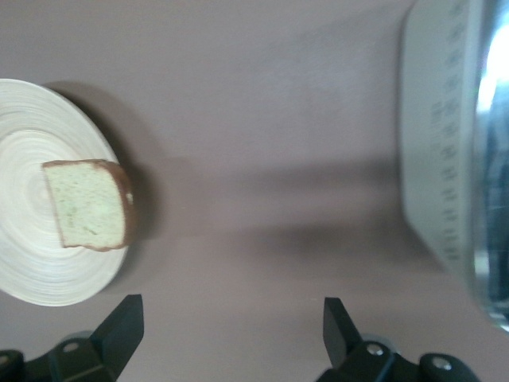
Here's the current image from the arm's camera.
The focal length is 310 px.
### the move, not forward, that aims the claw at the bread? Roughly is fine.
19 cm left and 3 cm up to line up with the bread.

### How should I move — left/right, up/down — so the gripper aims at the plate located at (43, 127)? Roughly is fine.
27 cm left and 12 cm up should do it.

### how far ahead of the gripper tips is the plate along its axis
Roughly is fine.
25 cm along the approach axis.

